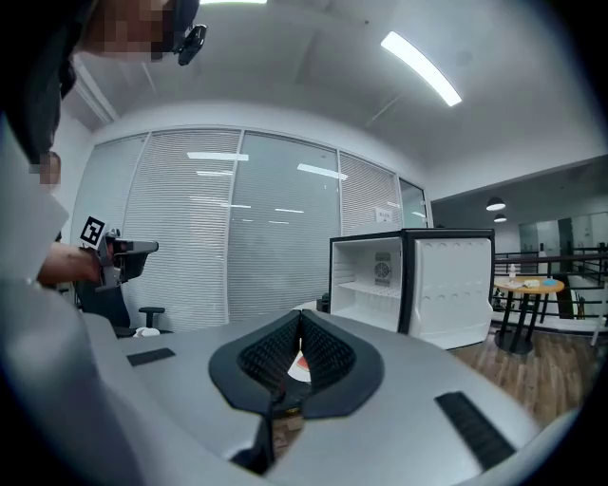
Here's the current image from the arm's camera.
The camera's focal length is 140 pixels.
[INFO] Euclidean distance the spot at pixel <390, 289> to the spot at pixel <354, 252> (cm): 33
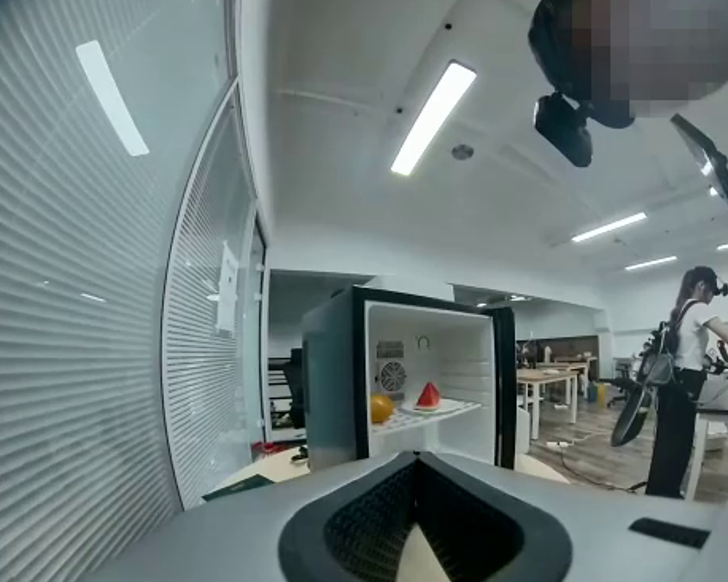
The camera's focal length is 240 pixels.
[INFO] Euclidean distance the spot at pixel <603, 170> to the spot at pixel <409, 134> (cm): 297
